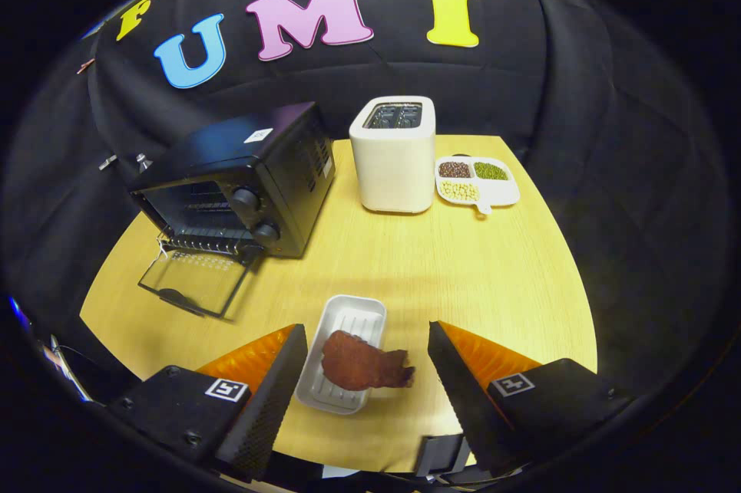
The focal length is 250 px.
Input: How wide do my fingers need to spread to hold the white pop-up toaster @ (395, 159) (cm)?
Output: 11.6
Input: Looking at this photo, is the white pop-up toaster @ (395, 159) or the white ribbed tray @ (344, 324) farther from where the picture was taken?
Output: white pop-up toaster
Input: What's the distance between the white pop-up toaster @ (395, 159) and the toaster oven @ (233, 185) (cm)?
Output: 21.6
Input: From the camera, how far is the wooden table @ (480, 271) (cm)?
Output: 30.4
